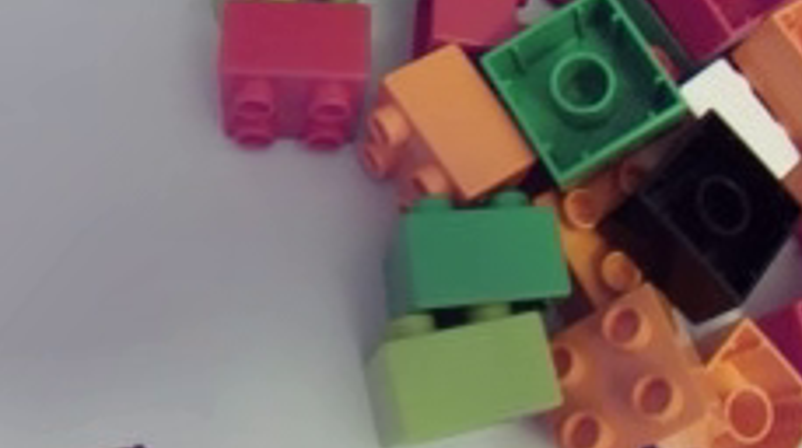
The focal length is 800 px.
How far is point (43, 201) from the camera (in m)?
0.175
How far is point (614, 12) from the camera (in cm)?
15.6
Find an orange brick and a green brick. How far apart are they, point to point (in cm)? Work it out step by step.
Orange brick: pixel (446, 145), depth ≈ 15.9 cm
Green brick: pixel (460, 379), depth ≈ 14.7 cm
Difference in the image plane ≈ 4.5 cm
Depth difference = 15.9 - 14.7 = 1.2 cm
Distance = √(difference in the image plane² + depth difference²) = √(4.5² + 1.2²) = 4.7 cm
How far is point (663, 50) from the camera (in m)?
0.193
